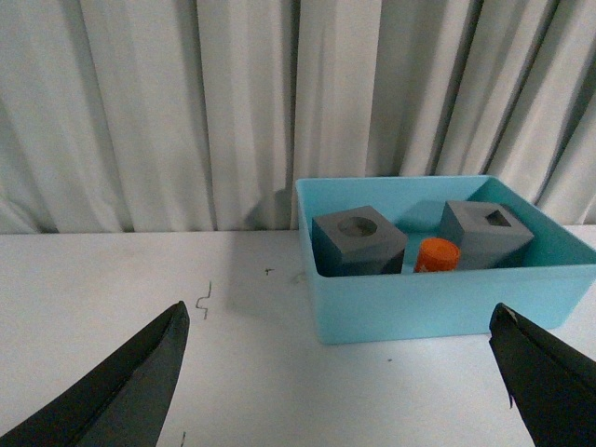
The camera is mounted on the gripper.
The side-to-side move that centers the gripper on the orange cylinder is 16 cm right.
The square-recess cube at (491, 237) sits 44 cm from the gripper's fingertips.
The forward distance from the fingertips along the gripper's axis to the orange cylinder is 29 cm.
